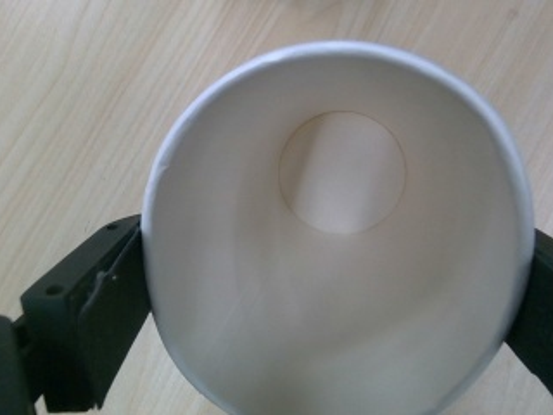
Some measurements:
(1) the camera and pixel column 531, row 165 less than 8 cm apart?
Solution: No.
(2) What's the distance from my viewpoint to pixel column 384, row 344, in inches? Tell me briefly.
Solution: Along the camera's viewing axis, pixel column 384, row 344 is 3.8 in out.
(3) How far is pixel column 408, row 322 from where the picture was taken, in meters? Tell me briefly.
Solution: The camera sees pixel column 408, row 322 at a depth of 0.097 m.
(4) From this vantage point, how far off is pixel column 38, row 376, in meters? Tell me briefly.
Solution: From where the picture was taken, pixel column 38, row 376 is about 0.061 m away.
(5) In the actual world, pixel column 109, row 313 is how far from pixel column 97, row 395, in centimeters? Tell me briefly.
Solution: Going straight from pixel column 109, row 313 to pixel column 97, row 395 covers 1.4 cm.
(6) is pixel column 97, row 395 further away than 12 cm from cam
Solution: No.
